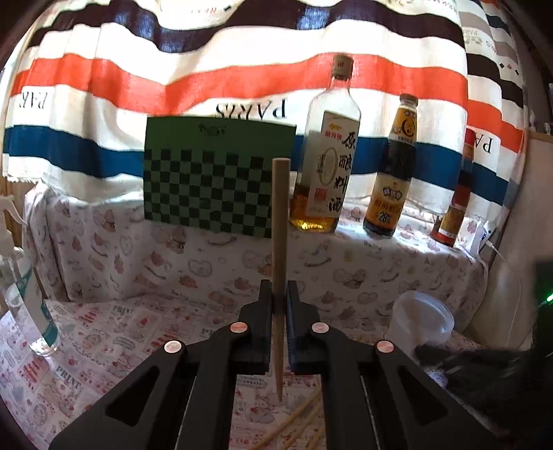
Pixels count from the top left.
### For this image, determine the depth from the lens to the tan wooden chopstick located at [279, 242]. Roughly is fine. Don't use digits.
four inches

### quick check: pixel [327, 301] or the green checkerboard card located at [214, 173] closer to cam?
the green checkerboard card located at [214, 173]

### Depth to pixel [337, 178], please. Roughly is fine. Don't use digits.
ten inches

